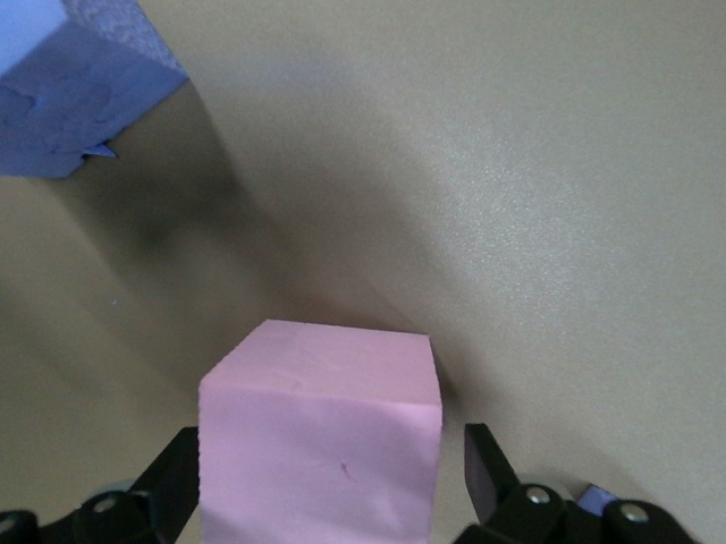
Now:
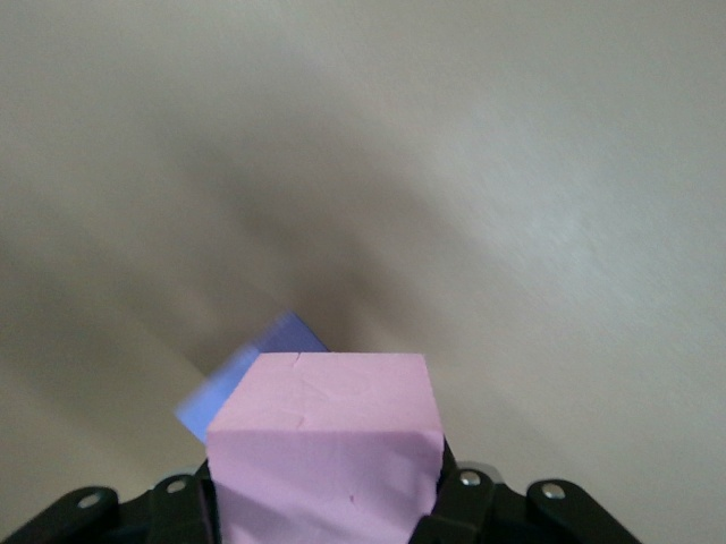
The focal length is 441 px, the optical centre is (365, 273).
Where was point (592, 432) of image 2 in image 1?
[562, 213]
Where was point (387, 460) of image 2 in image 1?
moved
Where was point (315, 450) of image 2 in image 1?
moved
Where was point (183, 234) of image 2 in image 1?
out of view
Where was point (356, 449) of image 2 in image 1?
moved
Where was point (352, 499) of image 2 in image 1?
moved
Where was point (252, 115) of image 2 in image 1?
out of view
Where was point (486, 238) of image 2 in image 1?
out of view
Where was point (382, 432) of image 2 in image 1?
moved
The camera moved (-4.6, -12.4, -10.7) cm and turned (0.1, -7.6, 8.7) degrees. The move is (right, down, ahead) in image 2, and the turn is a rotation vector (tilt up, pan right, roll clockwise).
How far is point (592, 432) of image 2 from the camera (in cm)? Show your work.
Match in image 1: (562, 213)
Lens distortion: small
Without the rotation = (562, 213) rotated by (-0.1, 7.6, -8.7) degrees = (624, 174)
Parallax in y = 174 - 432 = -258 px
Pixels from centre = 174 - 273 = -99 px
Depth = (focal length × move down - pixels from centre × move ahead) / parallax = (441 × (-12.4) - (-99) × (-10.7)) / (-258) = (-5468.4 - 1059.3) / (-258) = -6527.7 / (-258) = 25.3 cm
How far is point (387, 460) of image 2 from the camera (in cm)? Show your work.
Match in image 1: it moved, so can't triangulate
Depth by eye ≈ 10.8 cm
